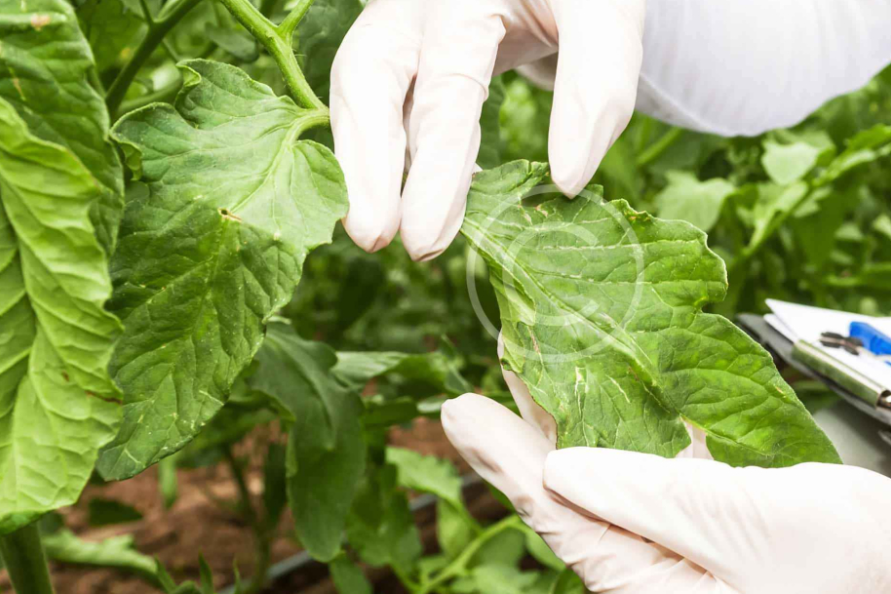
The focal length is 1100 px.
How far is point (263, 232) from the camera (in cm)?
38.7
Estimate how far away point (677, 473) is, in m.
0.46
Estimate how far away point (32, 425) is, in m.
0.35
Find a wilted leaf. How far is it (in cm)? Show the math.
Position in the image: (209, 248)
Edges: (134, 474), (257, 84)
Apparent size = √((257 - 134)² + (474 - 84)²) = 409 px
Real size ≈ 14.5 cm
Depth = focal length × real size / apparent size = 1100 × 14.5 / 409 = 39.0 cm
